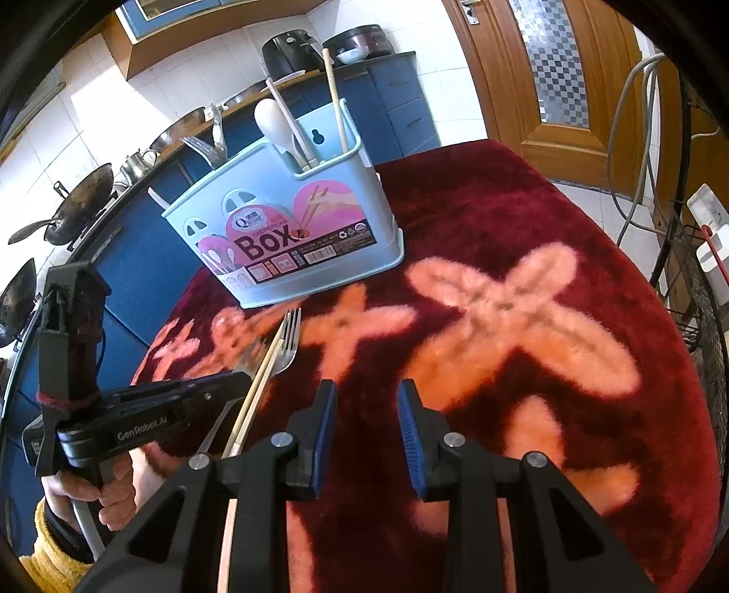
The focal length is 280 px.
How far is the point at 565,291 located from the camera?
15.3 cm

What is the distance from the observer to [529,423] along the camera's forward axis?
0.366ft

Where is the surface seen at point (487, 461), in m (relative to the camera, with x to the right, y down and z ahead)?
(0.036, 0.042, 0.068)

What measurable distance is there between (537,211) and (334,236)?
0.626 ft

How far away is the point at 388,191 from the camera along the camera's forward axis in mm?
342

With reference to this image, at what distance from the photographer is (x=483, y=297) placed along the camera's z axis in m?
0.179

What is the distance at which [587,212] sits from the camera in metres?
0.891

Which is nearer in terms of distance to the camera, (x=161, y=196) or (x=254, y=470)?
(x=254, y=470)

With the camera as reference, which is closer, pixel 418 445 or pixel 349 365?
pixel 418 445

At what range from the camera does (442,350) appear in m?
0.161

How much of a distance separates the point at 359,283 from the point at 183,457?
0.715ft

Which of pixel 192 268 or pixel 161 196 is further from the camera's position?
pixel 192 268

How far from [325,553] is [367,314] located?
0.163 m

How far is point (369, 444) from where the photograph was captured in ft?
0.456

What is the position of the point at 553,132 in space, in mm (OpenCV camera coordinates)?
(906, -885, 890)

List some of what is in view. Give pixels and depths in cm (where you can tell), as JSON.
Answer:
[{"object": "wire rack", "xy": [697, 292]}, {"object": "white spoon", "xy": [274, 123], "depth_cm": 18.6}, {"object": "mustard knitted sleeve", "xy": [50, 557]}]

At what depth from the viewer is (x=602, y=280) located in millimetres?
144

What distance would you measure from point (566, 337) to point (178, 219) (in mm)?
313
